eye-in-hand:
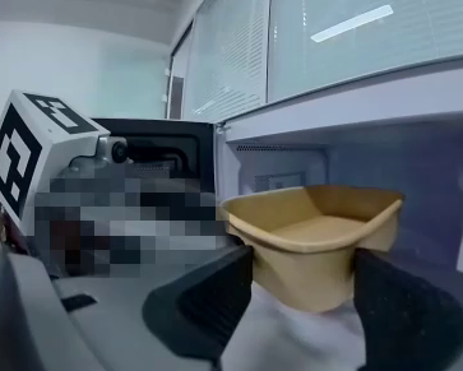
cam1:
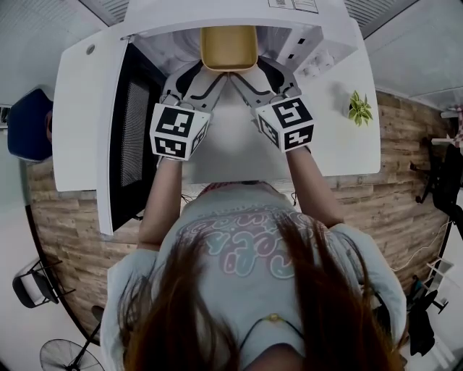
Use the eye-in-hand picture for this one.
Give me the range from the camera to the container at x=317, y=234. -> Roughly 14.4 cm
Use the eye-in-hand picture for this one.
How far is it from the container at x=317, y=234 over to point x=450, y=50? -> Roughly 43.9 cm
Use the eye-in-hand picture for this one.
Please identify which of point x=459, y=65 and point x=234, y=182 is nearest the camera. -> Point x=459, y=65
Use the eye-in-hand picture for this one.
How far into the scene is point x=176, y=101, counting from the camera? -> Roughly 219.7 cm
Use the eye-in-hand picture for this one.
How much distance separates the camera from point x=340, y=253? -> Roughly 7.9 cm
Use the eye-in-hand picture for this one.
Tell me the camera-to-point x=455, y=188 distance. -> Roughly 17.5 cm
